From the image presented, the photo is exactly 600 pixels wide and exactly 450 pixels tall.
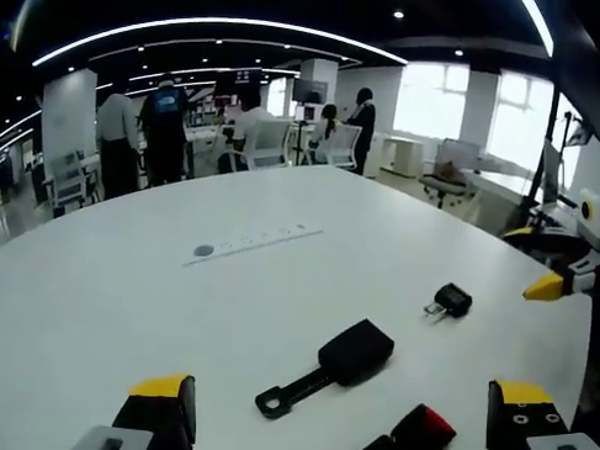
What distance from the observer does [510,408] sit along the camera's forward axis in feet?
0.17

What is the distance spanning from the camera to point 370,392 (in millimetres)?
216

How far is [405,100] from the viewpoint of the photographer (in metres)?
4.70

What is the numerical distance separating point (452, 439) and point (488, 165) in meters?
3.84

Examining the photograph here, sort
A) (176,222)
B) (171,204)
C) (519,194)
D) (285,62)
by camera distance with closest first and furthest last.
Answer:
1. (176,222)
2. (171,204)
3. (519,194)
4. (285,62)

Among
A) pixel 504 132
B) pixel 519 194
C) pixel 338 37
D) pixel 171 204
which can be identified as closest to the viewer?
pixel 171 204

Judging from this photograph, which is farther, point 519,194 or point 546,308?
point 519,194

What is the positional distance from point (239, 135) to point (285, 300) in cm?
254.9

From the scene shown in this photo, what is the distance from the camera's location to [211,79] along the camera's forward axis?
5244mm

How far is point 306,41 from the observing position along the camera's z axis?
15.115 feet

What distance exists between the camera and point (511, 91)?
2.71 meters

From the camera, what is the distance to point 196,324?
299 mm

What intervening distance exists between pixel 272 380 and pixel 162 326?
168mm

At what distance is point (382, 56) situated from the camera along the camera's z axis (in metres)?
4.73

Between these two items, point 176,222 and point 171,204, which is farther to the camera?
point 171,204

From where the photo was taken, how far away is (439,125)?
411.4 centimetres

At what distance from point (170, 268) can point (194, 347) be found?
0.624 ft

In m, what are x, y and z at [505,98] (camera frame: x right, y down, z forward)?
(3.136, -2.219, 2.847)

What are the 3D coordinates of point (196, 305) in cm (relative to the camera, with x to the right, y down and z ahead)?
(-14.8, 10.6, 33.2)

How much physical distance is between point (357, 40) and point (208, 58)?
343.8 cm

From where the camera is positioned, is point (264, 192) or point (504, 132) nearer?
point (264, 192)

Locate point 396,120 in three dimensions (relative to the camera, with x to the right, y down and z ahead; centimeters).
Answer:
(195.5, -230.1, 499.0)

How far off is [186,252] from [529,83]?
4.71 m
